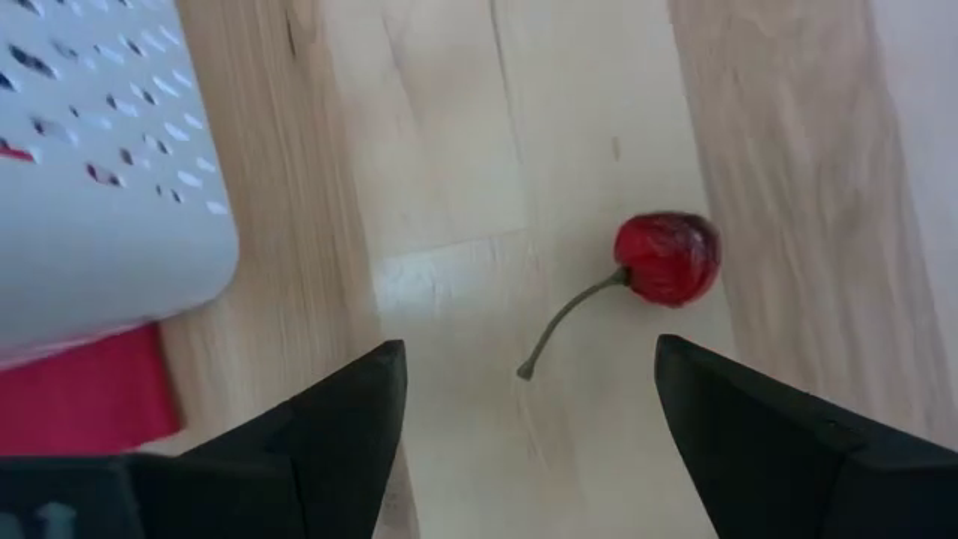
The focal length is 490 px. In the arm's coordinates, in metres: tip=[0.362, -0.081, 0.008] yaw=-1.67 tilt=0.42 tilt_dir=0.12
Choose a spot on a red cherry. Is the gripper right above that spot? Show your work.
Red cherry: pixel (669, 259)
Where the gripper would land: (529, 350)
Gap right in the image ≈ 0.033 m
Gap up in the image ≈ 0.022 m
Image right, in the arm's axes = (cos(yaw), sin(yaw)) = (cos(-1.67), sin(-1.67)) = (-0.099, -0.995)
Image up, in the arm's axes = (-sin(yaw), cos(yaw)) = (0.995, -0.099)
Move = gap right * image right + gap up * image up = 0.033 * (-0.099, -0.995) + 0.022 * (0.995, -0.099) = (0.019, -0.035) m
Goal = tip + move = (0.362, -0.081) + (0.019, -0.035) = (0.381, -0.116) m
Length of the move = sqrt(0.019^2 + (-0.035)^2) = 0.040 m
Lined up (within 0.02 m)? 0.040 >= 0.02, so no
